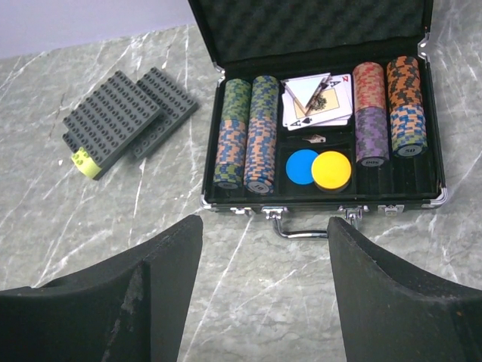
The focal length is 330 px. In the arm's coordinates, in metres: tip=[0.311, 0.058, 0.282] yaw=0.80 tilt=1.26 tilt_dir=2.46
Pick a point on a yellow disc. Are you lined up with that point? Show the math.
Yellow disc: at (331, 164)
Going straight down, the gripper lands at: (335, 277)
Offset right in the picture ≈ 0.006 m
Offset up in the picture ≈ 0.137 m
Picture right, in the arm's axes = (cos(yaw), sin(yaw)) = (cos(0.80), sin(0.80)) = (0.697, 0.717)
Picture up, in the arm's axes = (-sin(yaw), cos(yaw)) = (-0.717, 0.697)
Move = offset right · picture right + offset up · picture up = 0.006 · (0.697, 0.717) + 0.137 · (-0.717, 0.697) = (-0.094, 0.100) m
New position = tip + move = (0.311, 0.058) + (-0.094, 0.100) = (0.217, 0.158) m
Length of the move = √((-0.094)² + 0.100²) = 0.137 m
Lined up (within 0.02 m)? 0.137 ≥ 0.02, so no
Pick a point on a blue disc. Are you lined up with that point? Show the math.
Blue disc: at (302, 158)
Going straight down, the gripper lands at: (335, 277)
Offset right in the picture ≈ -0.032 m
Offset up in the picture ≈ 0.154 m
Picture right, in the arm's axes = (cos(yaw), sin(yaw)) = (cos(0.80), sin(0.80)) = (0.697, 0.717)
Picture up, in the arm's axes = (-sin(yaw), cos(yaw)) = (-0.717, 0.697)
Move = offset right · picture right + offset up · picture up = -0.032 · (0.697, 0.717) + 0.154 · (-0.717, 0.697) = (-0.133, 0.084) m
New position = tip + move = (0.311, 0.058) + (-0.133, 0.084) = (0.178, 0.142) m
Length of the move = √((-0.133)² + 0.084²) = 0.157 m
Lined up (within 0.02 m)? 0.157 ≥ 0.02, so no
